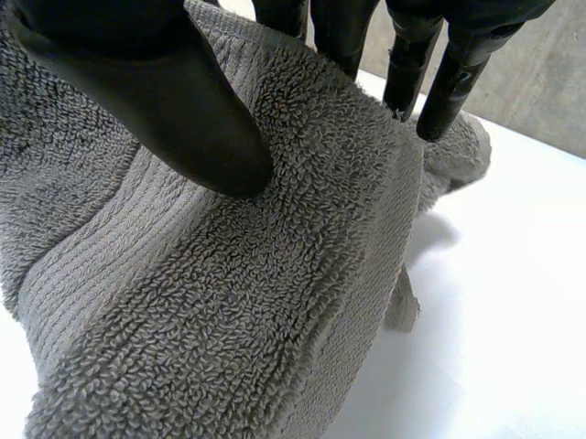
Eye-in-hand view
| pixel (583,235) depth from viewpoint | 0.356 m |
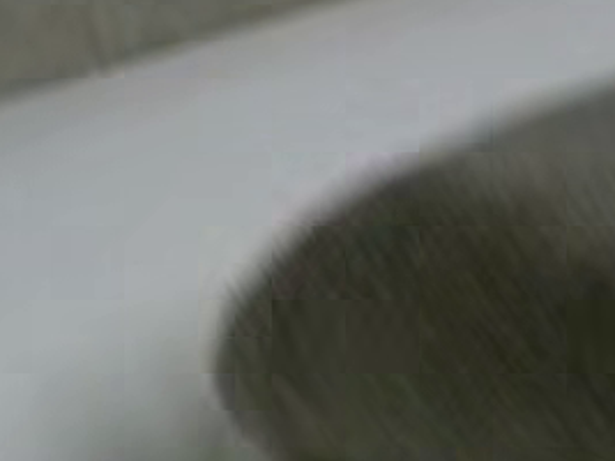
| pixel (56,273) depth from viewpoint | 0.431 m |
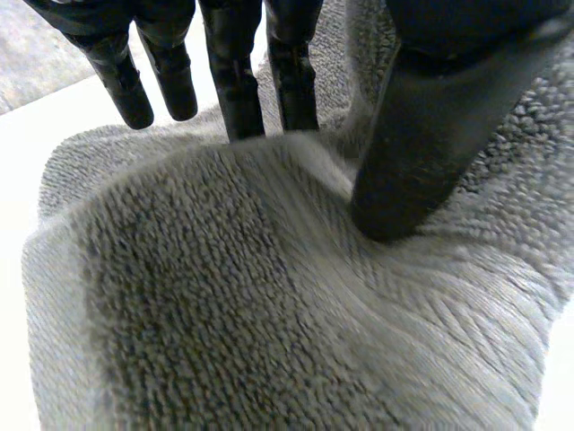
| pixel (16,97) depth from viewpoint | 0.510 m |
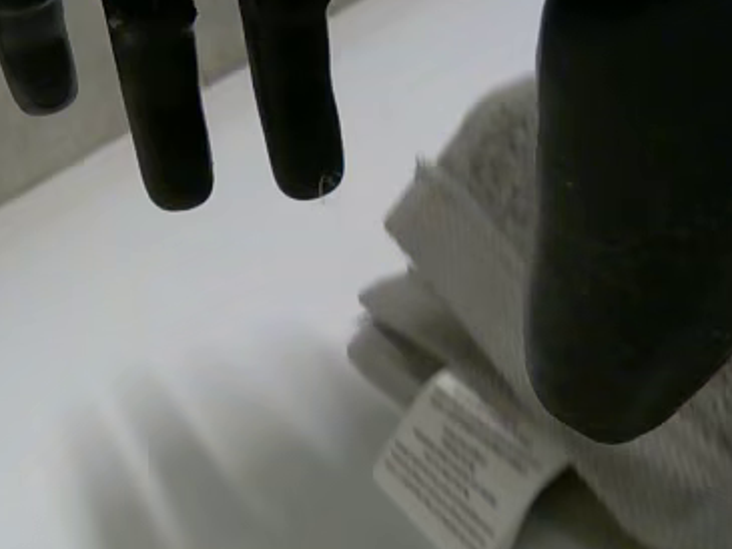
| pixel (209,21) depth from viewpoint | 0.697 m |
